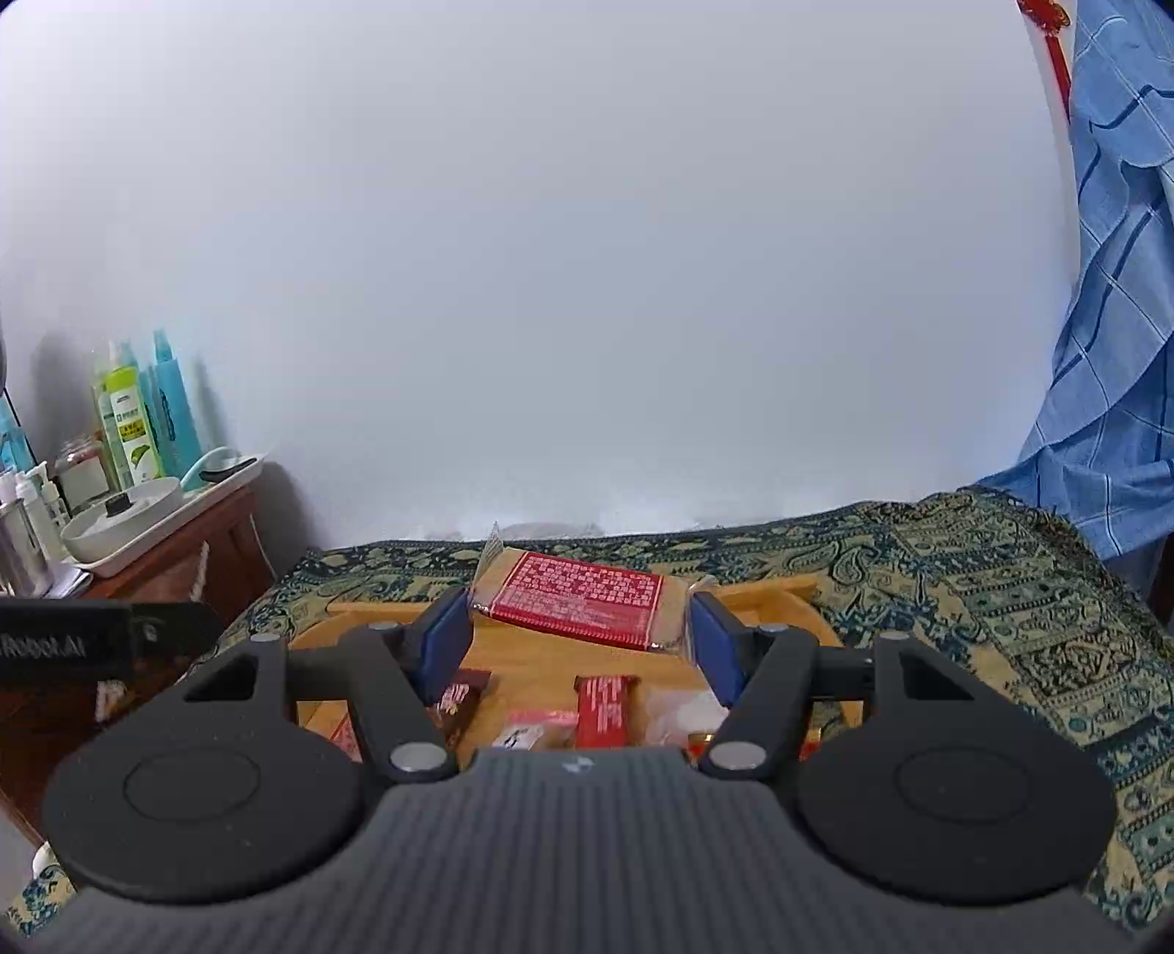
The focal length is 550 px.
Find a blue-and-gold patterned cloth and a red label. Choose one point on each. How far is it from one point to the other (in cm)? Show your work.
Blue-and-gold patterned cloth: pixel (991, 609), depth ≈ 30.5 cm
Red label: pixel (580, 601), depth ≈ 14.6 cm
Offset across the image ≈ 30.5 cm
Depth offset = 30.5 - 14.6 = 15.9 cm
Straight-line distance = √(offset across the image² + depth offset²) = √(30.5² + 15.9²) = 34.4 cm
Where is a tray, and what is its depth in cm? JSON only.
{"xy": [515, 649], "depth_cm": 36.4}
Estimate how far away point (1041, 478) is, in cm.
45.0
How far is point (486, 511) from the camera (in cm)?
62.1
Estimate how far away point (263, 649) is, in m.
0.077
